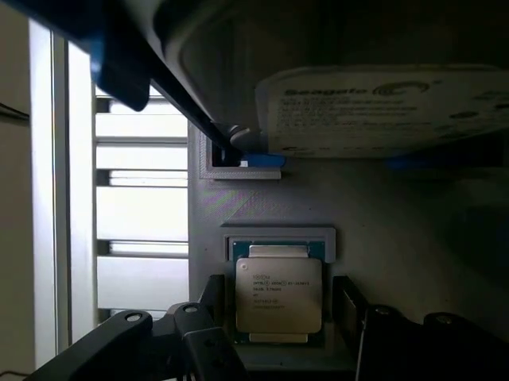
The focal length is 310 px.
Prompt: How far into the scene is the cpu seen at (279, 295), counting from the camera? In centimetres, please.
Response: 14.9 centimetres.

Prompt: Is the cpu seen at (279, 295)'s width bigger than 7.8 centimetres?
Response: No.

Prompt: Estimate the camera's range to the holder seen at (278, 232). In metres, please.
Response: 0.153 metres.

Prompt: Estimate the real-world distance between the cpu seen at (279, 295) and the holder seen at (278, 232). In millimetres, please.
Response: 30 millimetres.

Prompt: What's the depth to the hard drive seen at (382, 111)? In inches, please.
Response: 2.4 inches.

